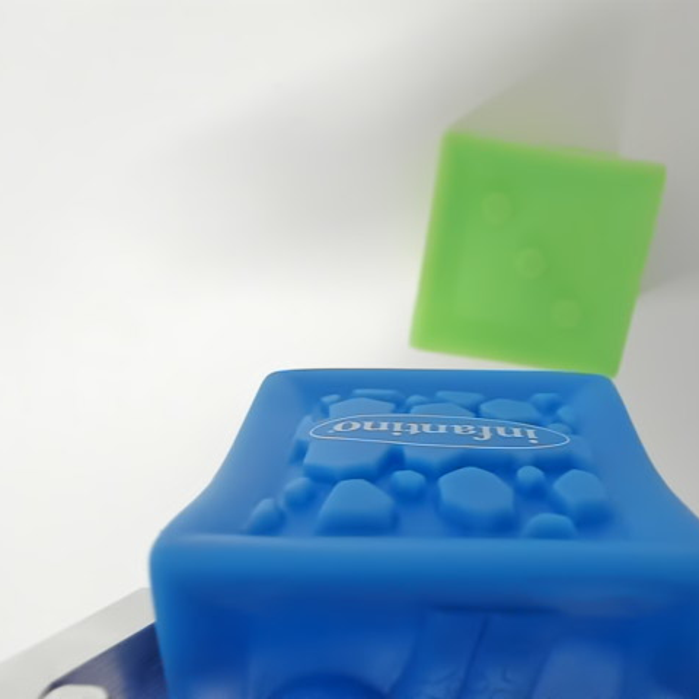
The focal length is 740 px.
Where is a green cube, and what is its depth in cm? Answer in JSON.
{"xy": [539, 262], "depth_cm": 18.0}
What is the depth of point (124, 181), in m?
0.229
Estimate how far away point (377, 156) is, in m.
0.226
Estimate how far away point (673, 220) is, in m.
0.230
